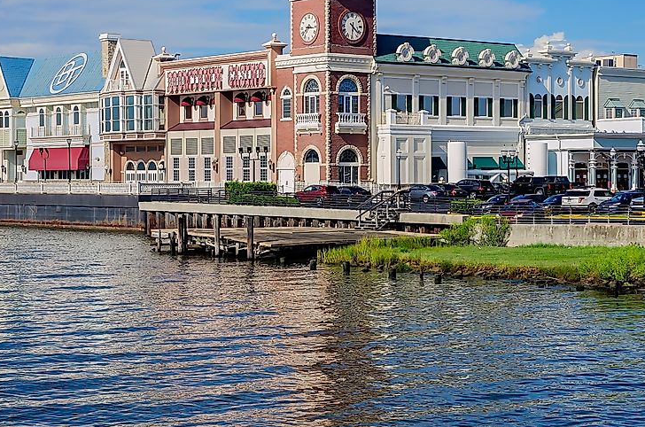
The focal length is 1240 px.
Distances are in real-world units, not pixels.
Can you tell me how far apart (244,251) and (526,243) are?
17.9m

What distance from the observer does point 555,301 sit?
141ft

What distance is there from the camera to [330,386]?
1171 inches

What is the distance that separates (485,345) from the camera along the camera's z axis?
3456 centimetres

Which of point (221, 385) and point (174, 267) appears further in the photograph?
point (174, 267)

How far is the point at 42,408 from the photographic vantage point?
27.7 metres

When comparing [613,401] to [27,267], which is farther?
[27,267]

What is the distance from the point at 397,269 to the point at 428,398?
26.4 metres

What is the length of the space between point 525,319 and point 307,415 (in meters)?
14.1

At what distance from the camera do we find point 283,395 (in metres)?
28.7

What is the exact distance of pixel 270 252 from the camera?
6520 centimetres

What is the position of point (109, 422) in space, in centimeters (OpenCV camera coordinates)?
(-447, 438, 2629)

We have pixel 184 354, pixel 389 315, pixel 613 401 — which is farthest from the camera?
pixel 389 315

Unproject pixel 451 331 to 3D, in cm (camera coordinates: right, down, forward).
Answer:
(389, 357, 3742)

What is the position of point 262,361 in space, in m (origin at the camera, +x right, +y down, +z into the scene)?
(-1.59, 3.95, 33.18)

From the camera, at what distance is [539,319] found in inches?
1536

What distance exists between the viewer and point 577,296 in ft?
145

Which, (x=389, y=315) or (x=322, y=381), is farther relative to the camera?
(x=389, y=315)

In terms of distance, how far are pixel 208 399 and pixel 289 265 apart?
33518 millimetres

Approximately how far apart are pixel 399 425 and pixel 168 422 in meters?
4.84

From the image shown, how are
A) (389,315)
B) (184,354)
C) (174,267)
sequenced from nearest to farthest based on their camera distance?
(184,354) < (389,315) < (174,267)

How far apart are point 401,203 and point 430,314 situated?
26694 mm

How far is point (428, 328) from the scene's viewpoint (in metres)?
38.3
